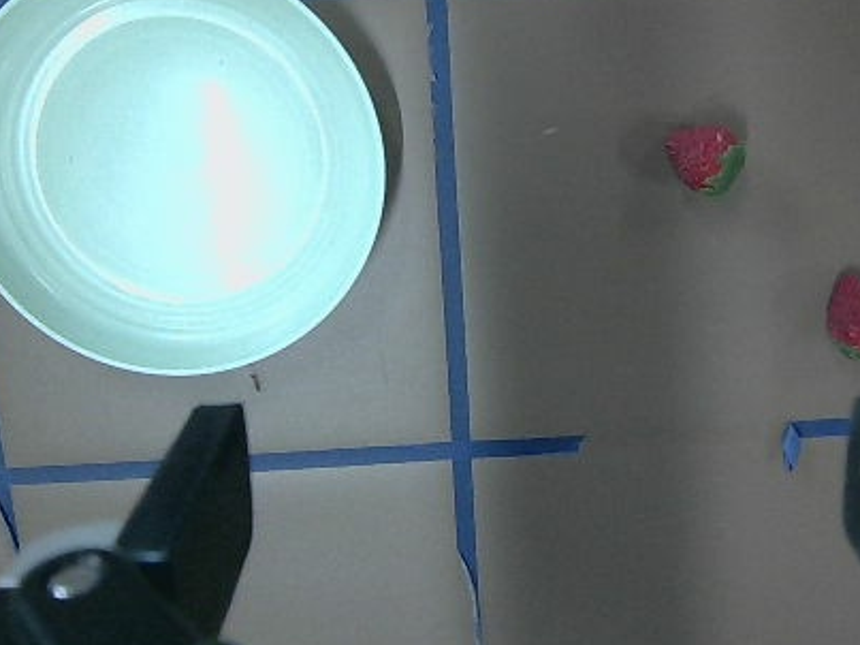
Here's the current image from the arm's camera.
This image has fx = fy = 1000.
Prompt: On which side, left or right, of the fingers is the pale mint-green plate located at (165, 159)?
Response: left

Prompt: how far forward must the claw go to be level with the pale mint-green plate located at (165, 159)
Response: ~12.2 in

